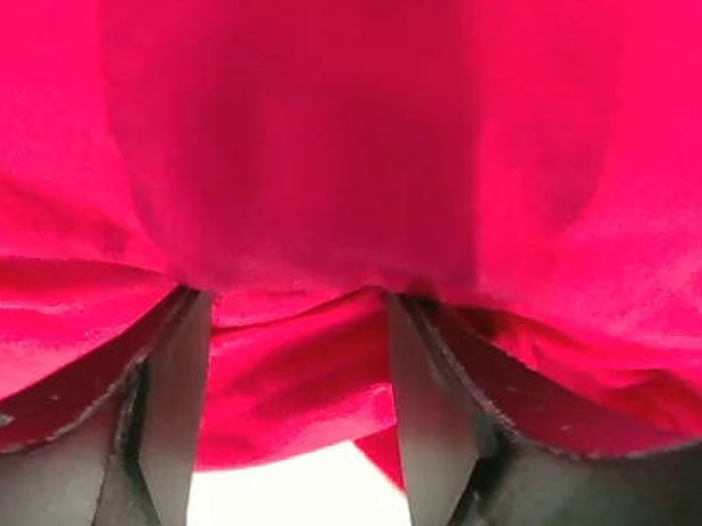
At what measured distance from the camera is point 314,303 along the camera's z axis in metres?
0.14

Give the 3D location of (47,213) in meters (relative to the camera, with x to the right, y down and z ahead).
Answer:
(-0.058, -0.010, 0.127)

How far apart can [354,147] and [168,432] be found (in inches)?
2.13

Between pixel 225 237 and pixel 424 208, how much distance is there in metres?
0.04

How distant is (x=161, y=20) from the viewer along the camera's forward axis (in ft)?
0.33

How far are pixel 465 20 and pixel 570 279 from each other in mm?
51

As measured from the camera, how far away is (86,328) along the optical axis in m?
0.15

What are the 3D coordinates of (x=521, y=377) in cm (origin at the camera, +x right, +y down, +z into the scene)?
(2.2, 1.4, 9.1)

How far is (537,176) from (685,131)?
0.076 ft

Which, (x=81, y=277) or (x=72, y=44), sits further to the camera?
(x=81, y=277)

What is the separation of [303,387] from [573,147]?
0.285 feet

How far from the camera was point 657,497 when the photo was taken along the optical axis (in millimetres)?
44

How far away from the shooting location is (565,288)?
0.12 m

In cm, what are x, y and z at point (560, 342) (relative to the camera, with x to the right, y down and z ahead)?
(4.3, 1.6, 14.6)

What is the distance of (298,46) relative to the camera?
10.3 cm

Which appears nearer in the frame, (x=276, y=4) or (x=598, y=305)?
(x=276, y=4)

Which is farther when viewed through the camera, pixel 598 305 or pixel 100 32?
pixel 598 305

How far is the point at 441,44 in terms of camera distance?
10.2 centimetres

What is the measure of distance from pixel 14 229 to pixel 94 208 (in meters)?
0.02

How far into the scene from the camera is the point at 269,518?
30.6cm

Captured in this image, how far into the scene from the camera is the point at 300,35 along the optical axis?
10.2 cm
